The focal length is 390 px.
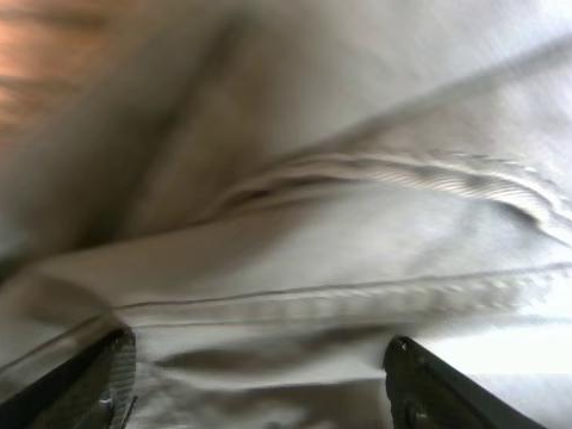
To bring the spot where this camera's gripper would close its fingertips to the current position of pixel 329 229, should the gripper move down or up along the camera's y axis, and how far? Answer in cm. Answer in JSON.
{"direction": "up", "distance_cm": 3.0}

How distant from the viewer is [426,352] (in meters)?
0.083

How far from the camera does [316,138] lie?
89 mm

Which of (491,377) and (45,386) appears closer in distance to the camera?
(45,386)

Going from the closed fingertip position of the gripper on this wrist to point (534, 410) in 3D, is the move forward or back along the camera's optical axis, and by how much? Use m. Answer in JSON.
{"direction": "forward", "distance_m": 0.034}

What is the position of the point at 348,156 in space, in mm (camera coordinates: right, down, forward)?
(14, -13, 91)

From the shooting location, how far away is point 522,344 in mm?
117

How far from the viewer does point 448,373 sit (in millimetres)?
74

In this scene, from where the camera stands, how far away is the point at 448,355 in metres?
0.116

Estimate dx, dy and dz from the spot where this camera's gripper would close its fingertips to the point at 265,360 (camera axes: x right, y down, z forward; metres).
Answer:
(0.000, 0.008, 0.017)

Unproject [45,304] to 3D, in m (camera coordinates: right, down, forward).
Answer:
(-0.064, 0.024, 0.099)

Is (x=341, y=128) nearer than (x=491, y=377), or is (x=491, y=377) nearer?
(x=341, y=128)

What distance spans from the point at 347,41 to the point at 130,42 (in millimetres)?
45

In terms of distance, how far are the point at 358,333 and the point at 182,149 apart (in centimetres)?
6.8

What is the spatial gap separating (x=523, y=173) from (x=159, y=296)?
0.313ft

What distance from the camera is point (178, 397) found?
117mm

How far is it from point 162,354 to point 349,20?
0.097 m

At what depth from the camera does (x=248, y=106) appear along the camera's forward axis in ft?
0.284

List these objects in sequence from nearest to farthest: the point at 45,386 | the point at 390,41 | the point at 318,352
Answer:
the point at 45,386
the point at 390,41
the point at 318,352

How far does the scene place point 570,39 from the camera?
3.36 inches

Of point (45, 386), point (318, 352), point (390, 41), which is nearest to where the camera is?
point (45, 386)

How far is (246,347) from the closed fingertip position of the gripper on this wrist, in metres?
0.015

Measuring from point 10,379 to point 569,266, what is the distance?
0.161 meters

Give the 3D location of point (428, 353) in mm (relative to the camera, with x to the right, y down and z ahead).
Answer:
(30, 29, 82)

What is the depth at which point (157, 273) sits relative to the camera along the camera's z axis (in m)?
0.097

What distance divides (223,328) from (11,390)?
6.9 centimetres
